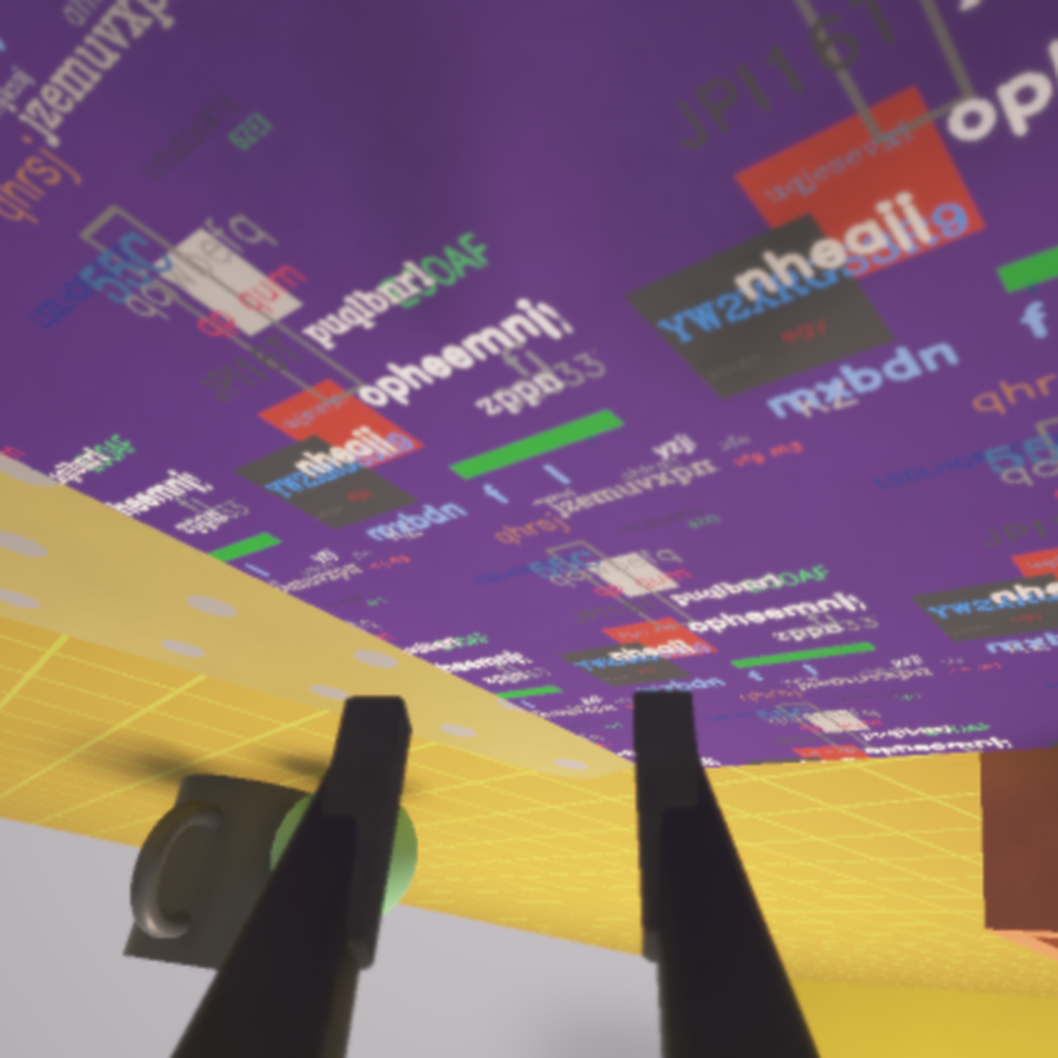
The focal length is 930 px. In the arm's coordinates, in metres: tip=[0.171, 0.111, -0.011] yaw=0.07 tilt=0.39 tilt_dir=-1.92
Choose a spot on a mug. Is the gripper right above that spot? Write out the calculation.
Mug: pixel (203, 869)
Spot straight below the gripper: (568, 462)
Gap right in the picture ≈ -0.165 m
Gap up in the picture ≈ -0.304 m
Picture right, in the arm's axes = (cos(yaw), sin(yaw)) = (cos(0.07), sin(0.07)) = (0.998, 0.070)
Picture up, in the arm's axes = (-sin(yaw), cos(yaw)) = (-0.070, 0.998)
Move = gap right × picture right + gap up × picture up = -0.165 × (0.998, 0.070) + (-0.304) × (-0.070, 0.998) = (-0.143, -0.315) m
Goal = tip + move = (0.171, 0.111) + (-0.143, -0.315) = (0.028, -0.204) m
Length of the move = √((-0.143)² + (-0.315)²) = 0.346 m
Lined up (within 0.02 m)? 0.346 ≥ 0.02, so no
